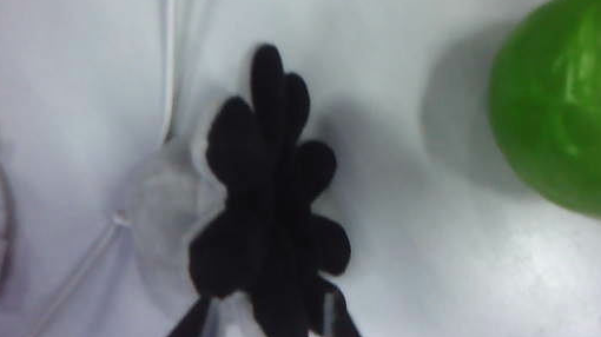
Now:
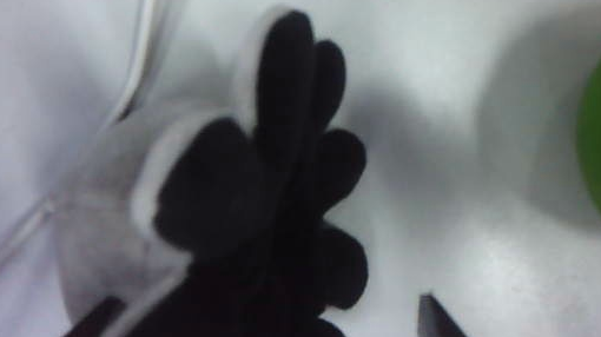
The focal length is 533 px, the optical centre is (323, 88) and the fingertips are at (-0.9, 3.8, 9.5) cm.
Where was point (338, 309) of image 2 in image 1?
[330, 274]
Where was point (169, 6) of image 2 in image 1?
[185, 65]
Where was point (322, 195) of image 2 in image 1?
[307, 188]
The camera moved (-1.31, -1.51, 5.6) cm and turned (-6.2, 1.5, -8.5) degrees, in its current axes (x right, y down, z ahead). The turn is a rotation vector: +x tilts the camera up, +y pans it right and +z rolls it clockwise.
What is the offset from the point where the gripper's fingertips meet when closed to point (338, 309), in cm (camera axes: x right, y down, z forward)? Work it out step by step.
Match in image 1: (330, 274)
Lens distortion: small
Without the rotation = (330, 274) rotated by (6.2, -1.5, 8.5) degrees = (294, 210)
Shift in y = 210 - 309 = -99 px
Pixels from centre = 210 - 88 = 122 px
Depth = (focal length × move down - pixels from centre × move ahead) / shift = (533 × (-1.51) - 122 × 5.6) / (-99) = (-804.83 - 683.2) / (-99) = -1488.03 / (-99) = 15.0 cm
Right of the camera = (x - centre x) × depth / focal length = (338 - 323) × 15.0 / 533 = 0.4 cm
Down from the camera = (y - centre y) × depth / focal length = (309 - 88) × 15.0 / 533 = 6.2 cm
From the fingertips = (right, down, depth) - fingertips = (0.4, 6.2, 15.0) - (-0.9, 3.8, 9.5) = (1.3, 2.4, 5.5) cm
If I closed now, would that point be between the fingertips? no
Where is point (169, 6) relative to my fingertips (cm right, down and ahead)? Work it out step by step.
Match in image 1: (185, 65)
Lens distortion: small, but the parallax is too slight for a reliable depth
Depth ≈ 14.6 cm
Right of the camera = (x - centre x) × depth / focal length = (169 - 323) × 14.6 / 533 = -4.2 cm
Down from the camera = (y - centre y) × depth / focal length = (6 - 88) × 14.6 / 533 = -2.2 cm
From the fingertips = (right, down, depth) - fingertips = (-4.2, -2.2, 14.6) - (-0.9, 3.8, 9.5) = (-3.3, -6.0, 5.1) cm
If I closed now, would that point be between the fingertips? no
